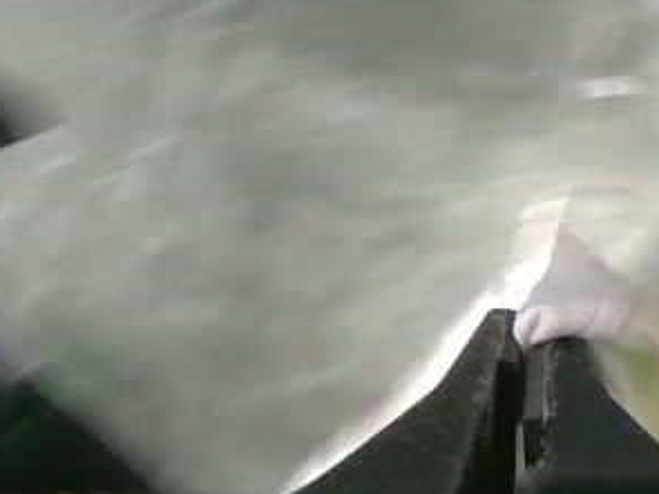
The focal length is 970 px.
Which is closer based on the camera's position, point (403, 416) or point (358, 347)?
point (403, 416)

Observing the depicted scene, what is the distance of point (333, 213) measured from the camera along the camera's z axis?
14.25 inches

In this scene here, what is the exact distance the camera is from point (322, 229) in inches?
14.48

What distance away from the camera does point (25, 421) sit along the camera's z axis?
20.53 inches

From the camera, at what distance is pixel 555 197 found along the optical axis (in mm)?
292

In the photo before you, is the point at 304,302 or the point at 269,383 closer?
the point at 304,302

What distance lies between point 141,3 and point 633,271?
0.774 ft

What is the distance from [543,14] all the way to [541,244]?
7.1cm

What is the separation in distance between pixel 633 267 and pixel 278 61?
0.513 ft

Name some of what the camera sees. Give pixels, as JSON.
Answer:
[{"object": "cream cloth", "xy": [577, 291]}]

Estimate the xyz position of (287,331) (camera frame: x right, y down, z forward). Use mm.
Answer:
(-14, 33, 395)

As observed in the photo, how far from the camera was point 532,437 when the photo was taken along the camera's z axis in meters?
0.097

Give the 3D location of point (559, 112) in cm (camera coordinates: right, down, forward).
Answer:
(6.8, -4.0, 28.4)

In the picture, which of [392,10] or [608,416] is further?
[392,10]

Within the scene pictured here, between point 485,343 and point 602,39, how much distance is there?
0.544 ft

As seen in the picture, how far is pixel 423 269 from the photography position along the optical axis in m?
0.337

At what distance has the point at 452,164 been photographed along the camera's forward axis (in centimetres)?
31.8

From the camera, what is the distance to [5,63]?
1.620 ft
